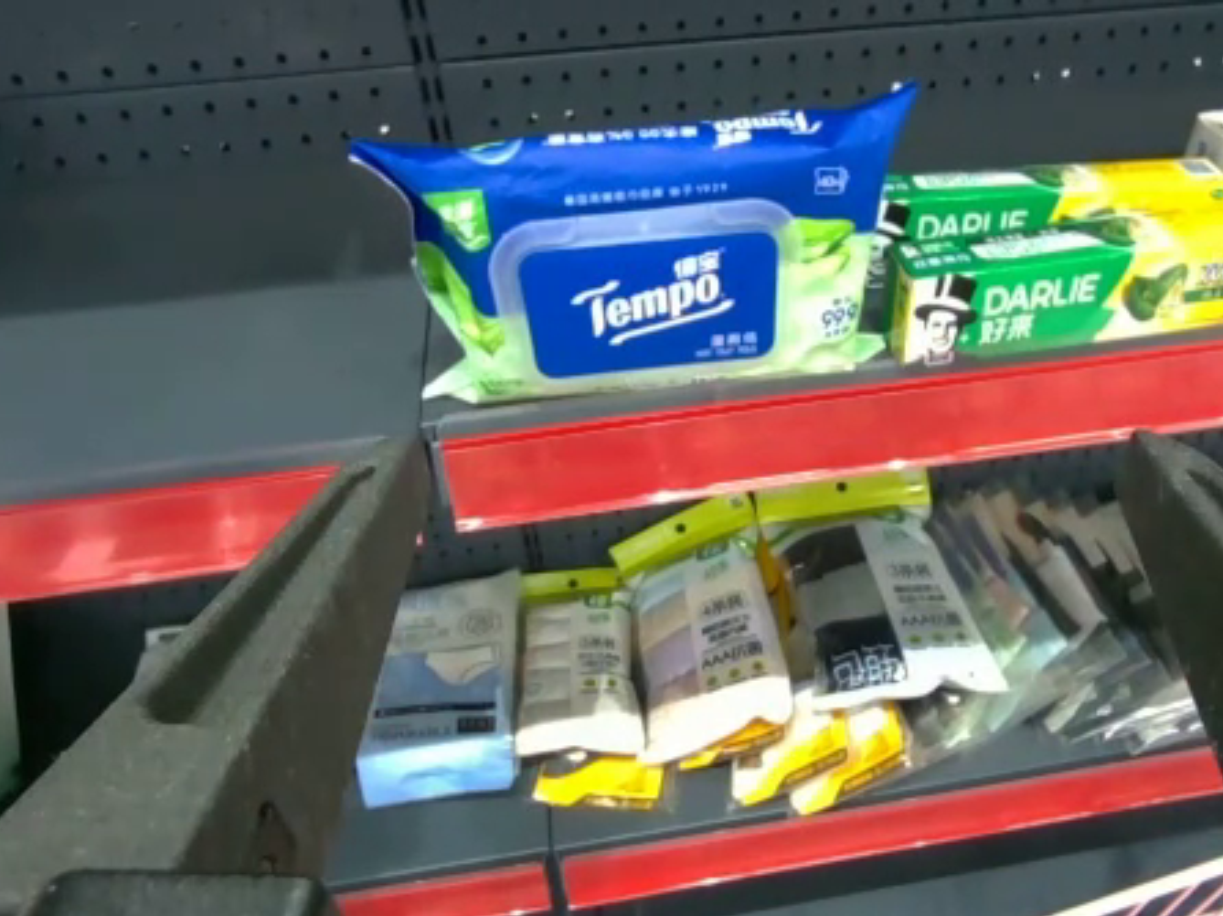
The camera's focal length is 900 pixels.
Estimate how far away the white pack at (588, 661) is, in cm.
71.5
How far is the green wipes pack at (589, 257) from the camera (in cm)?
28.1
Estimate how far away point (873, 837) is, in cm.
60.1
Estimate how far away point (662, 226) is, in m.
0.27
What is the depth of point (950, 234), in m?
0.34
